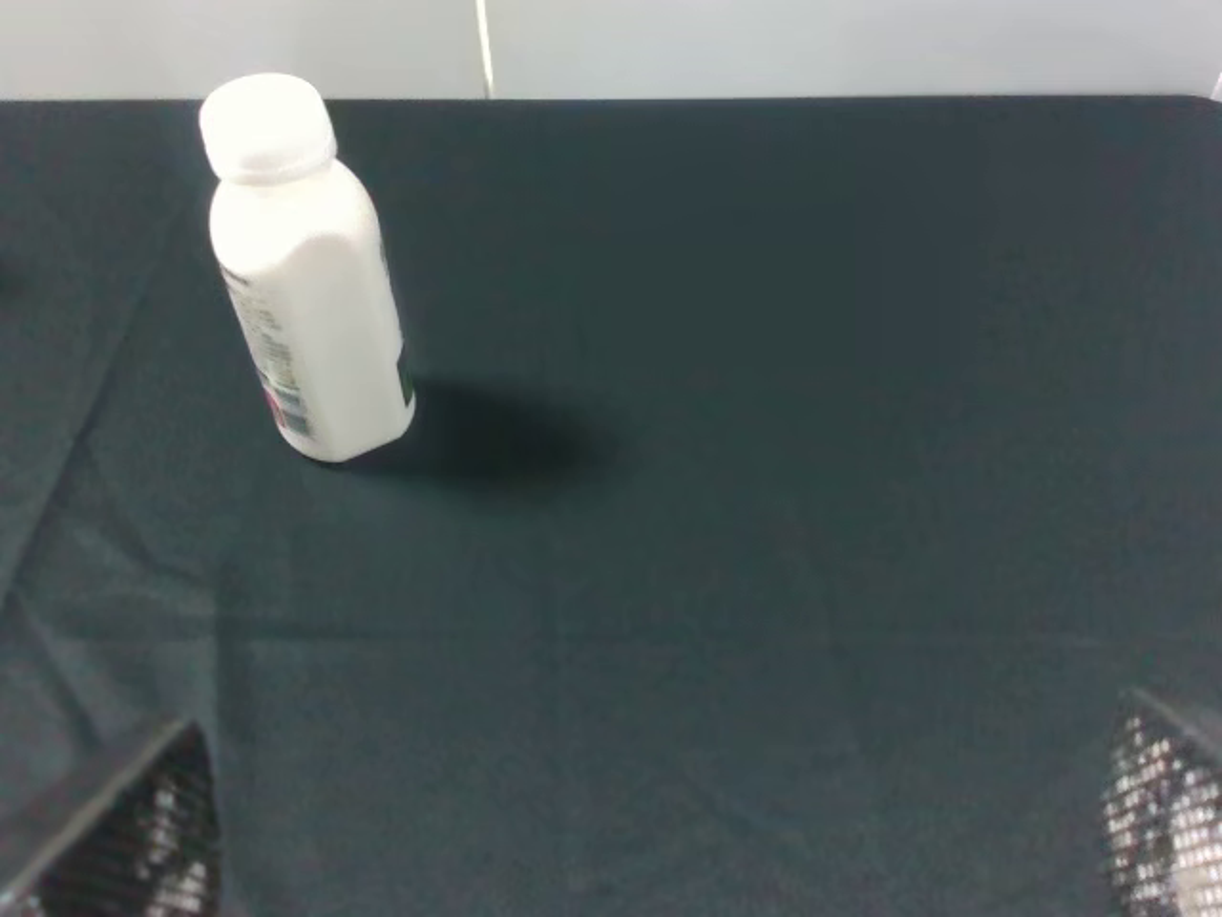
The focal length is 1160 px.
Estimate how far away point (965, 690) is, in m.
0.41
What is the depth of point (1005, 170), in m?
0.63
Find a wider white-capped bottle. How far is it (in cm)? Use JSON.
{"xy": [294, 220], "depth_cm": 39.7}
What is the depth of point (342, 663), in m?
0.42
